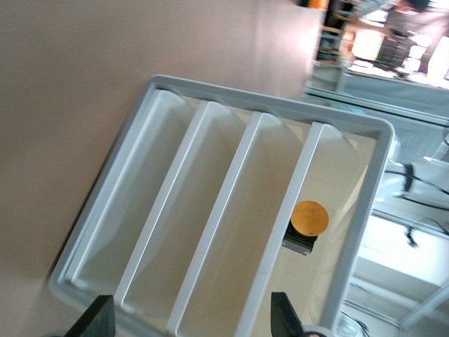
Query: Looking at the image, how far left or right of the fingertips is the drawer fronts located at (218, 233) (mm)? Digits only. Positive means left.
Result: -16
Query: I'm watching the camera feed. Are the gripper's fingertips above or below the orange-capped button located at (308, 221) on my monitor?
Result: below
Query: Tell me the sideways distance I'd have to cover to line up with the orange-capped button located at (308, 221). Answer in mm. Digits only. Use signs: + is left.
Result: -108
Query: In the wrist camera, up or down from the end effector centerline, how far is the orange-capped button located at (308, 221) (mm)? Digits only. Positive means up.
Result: +17
